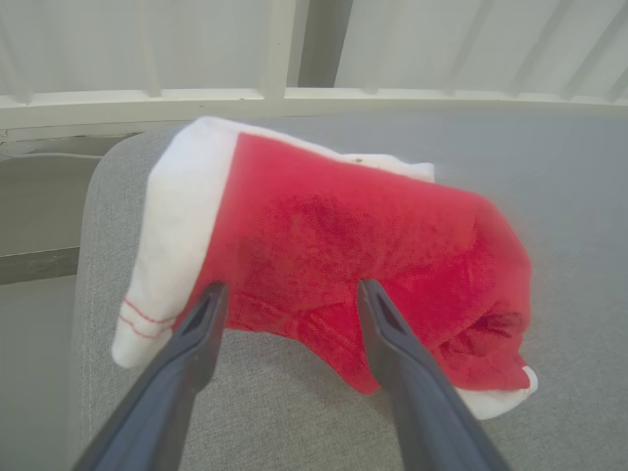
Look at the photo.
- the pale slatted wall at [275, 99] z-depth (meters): 0.615
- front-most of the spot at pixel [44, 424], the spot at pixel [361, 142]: spot at pixel [361, 142]
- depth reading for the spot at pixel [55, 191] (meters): 0.622
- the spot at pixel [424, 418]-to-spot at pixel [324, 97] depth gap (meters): 0.591
